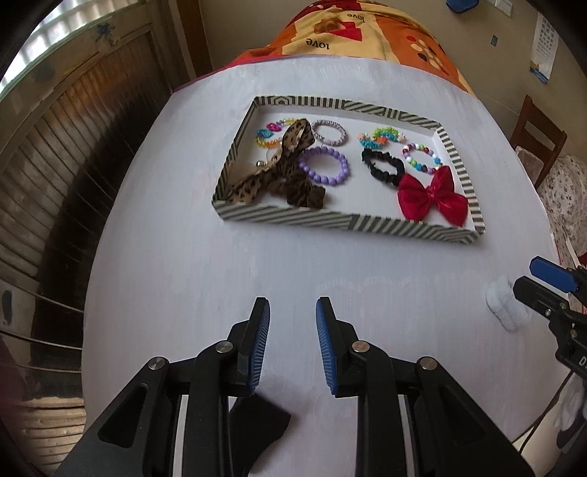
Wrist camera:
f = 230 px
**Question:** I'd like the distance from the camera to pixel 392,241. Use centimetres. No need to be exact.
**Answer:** Approximately 24 cm.

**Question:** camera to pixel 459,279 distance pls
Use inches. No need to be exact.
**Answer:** Close to 9 in.

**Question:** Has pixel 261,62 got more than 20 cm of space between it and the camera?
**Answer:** Yes.

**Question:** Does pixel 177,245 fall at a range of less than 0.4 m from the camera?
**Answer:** Yes.

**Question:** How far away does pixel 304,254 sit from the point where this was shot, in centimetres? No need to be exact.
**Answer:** About 23 cm.

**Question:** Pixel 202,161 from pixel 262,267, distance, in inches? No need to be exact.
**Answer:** Around 7 in.

